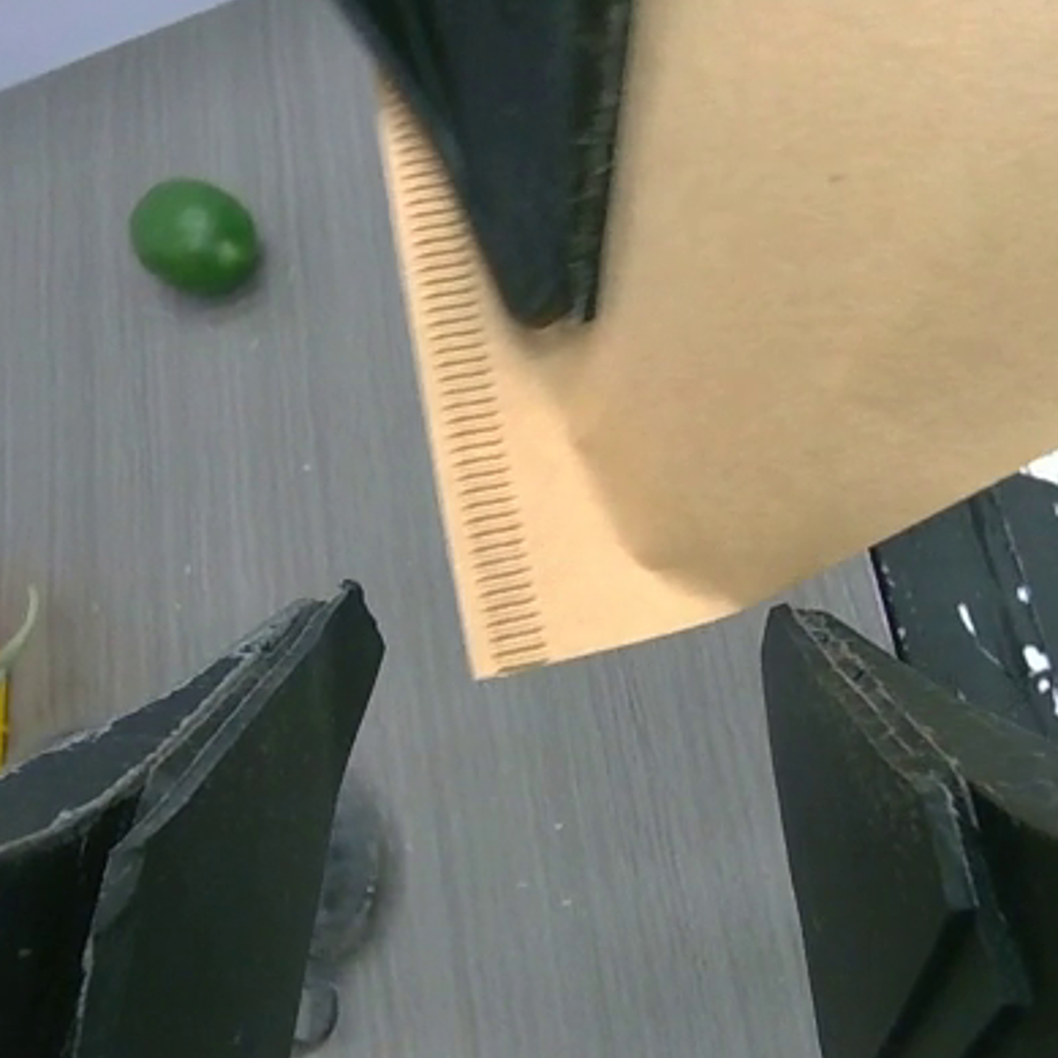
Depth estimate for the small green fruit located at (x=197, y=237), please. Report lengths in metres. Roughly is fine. 0.62m
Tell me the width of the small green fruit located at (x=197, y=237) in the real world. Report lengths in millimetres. 78mm
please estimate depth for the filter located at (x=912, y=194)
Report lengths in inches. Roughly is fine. 4in
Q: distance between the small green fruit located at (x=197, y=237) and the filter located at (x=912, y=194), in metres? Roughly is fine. 0.59m
